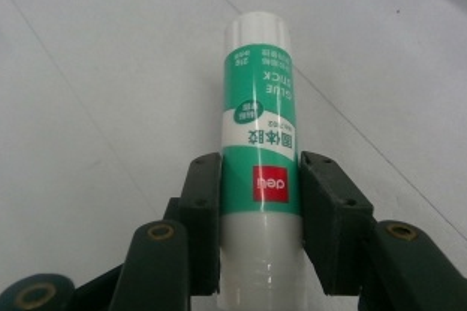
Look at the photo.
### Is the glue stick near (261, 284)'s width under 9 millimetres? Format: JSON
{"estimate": false}

